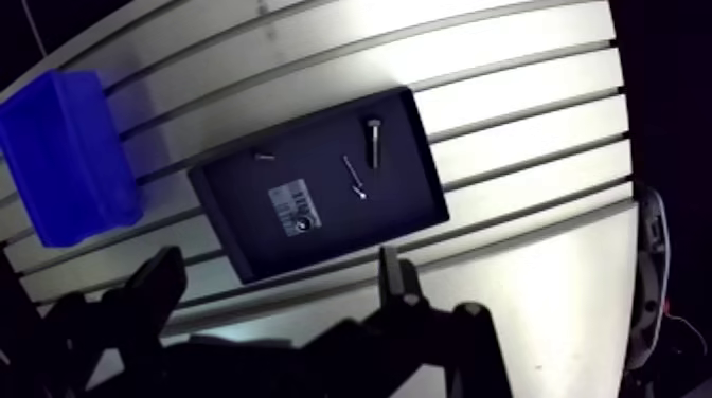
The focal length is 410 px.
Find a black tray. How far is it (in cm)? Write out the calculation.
Pixel: (270, 249)
Opposite edges: (212, 223), (429, 150)
Size in the image = √((429 - 212)² + (223 - 150)²) = 229 px
Real size ≈ 20.8 cm
Depth = focal length · real size / size in the image = 410 · 20.8 / 229 = 37.2 cm
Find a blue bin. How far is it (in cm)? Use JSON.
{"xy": [75, 182], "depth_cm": 37.4}
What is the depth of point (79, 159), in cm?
29.4
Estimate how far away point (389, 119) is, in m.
0.352
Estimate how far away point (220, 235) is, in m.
0.365
